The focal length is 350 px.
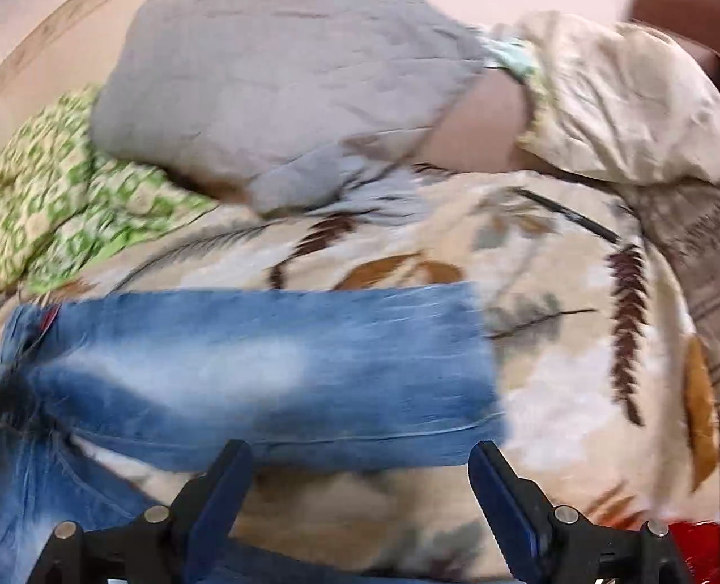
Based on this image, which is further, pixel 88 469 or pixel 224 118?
pixel 224 118

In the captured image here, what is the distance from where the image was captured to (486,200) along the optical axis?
0.41 m

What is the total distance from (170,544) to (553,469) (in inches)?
9.32

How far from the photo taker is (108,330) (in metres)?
0.29

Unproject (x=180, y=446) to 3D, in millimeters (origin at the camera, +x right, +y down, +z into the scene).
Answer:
(-136, 111, 218)

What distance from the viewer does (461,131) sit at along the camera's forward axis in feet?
1.48

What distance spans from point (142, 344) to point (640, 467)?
442 millimetres

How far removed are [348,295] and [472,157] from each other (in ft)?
1.04

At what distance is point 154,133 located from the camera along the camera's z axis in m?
0.38

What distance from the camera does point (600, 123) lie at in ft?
1.21

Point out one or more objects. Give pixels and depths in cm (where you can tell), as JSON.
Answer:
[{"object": "cream pillow", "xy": [624, 103]}, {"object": "leaf-print bedspread", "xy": [550, 403], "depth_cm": 22.9}]

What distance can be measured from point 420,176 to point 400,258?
0.579 ft

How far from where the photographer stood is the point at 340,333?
27.9cm

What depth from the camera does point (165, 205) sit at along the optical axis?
431mm

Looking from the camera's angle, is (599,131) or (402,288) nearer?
(402,288)

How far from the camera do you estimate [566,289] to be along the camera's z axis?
0.30m

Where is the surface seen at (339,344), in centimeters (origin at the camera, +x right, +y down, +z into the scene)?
(-1.6, 4.1, 27.0)

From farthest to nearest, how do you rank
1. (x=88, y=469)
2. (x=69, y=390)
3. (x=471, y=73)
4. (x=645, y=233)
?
1. (x=471, y=73)
2. (x=645, y=233)
3. (x=69, y=390)
4. (x=88, y=469)
